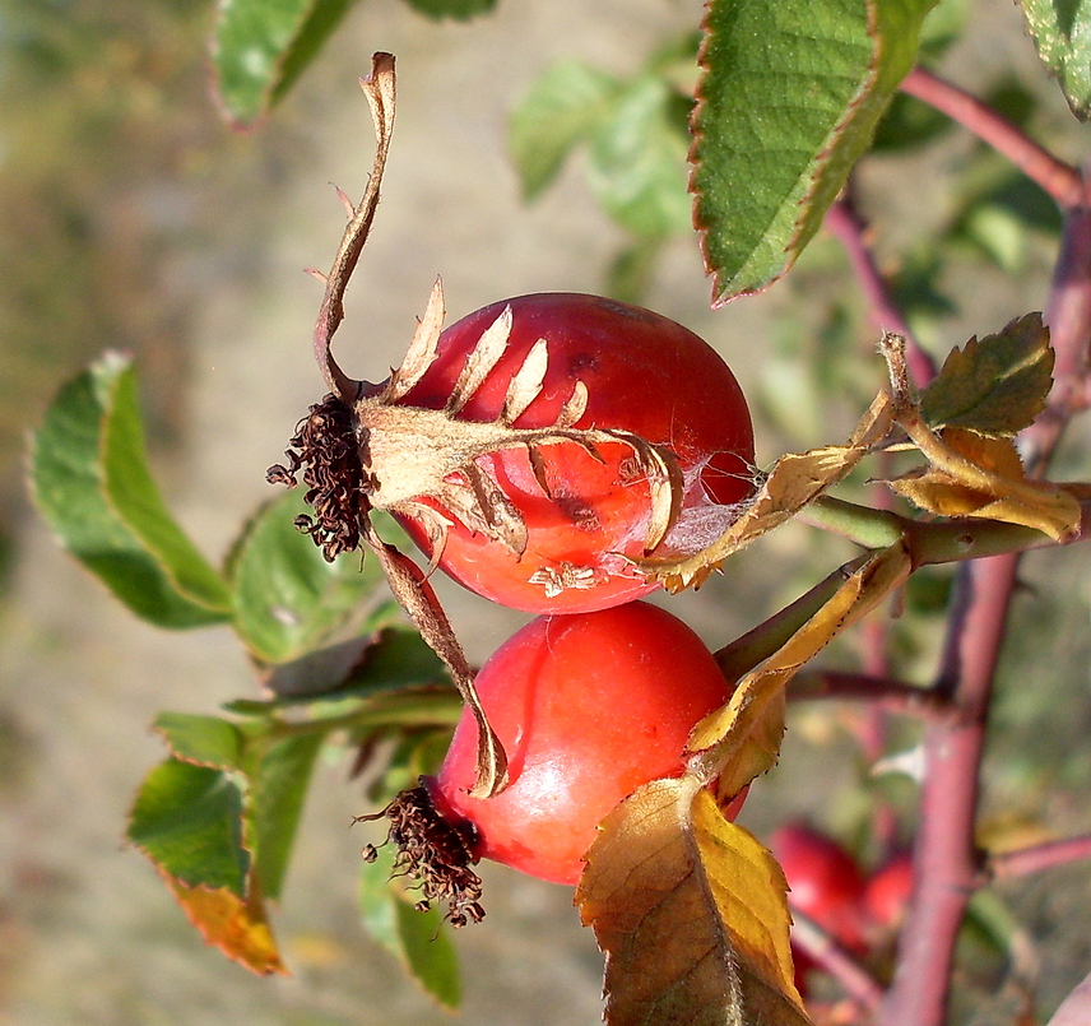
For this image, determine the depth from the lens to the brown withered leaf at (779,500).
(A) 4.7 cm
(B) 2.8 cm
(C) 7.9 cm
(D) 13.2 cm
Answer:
C
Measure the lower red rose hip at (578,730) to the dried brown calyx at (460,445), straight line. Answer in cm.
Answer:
1.7 cm
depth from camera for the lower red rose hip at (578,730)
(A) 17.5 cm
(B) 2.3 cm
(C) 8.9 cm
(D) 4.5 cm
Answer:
C
